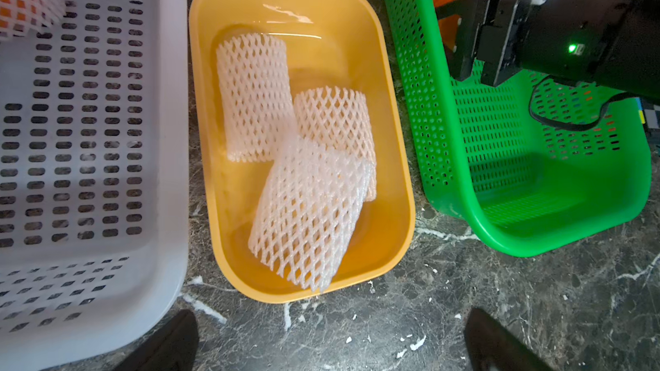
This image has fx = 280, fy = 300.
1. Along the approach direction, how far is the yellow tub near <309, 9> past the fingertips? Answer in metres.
0.242 metres forward.
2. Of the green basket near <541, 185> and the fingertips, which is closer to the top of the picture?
The green basket near <541, 185> is closer to the top edge than the fingertips.
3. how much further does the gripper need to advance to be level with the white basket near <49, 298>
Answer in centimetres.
4.5 centimetres or so.
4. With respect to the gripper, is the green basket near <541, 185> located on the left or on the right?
My answer: right.
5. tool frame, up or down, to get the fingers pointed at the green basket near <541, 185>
You'd move down.
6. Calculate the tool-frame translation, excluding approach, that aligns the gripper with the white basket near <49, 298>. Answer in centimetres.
The gripper should go 15.7 centimetres left and 4.4 centimetres down.
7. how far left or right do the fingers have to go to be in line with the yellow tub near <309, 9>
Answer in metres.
Looks like 0.018 metres left.
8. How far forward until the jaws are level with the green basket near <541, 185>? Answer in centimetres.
Roughly 25.4 centimetres.
